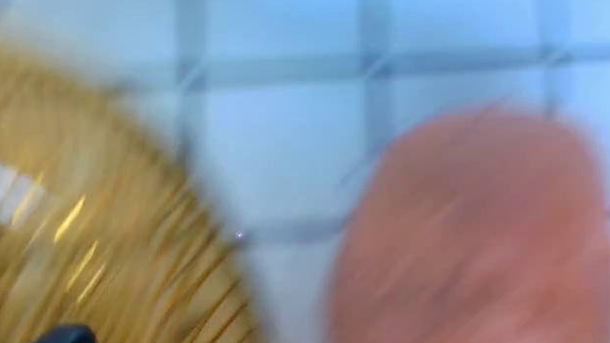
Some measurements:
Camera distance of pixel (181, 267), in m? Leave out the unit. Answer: 0.207
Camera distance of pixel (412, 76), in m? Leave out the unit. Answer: 0.233
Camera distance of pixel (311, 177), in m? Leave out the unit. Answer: 0.228
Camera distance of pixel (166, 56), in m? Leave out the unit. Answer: 0.230
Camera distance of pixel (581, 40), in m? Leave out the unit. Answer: 0.237
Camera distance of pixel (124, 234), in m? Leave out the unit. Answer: 0.210
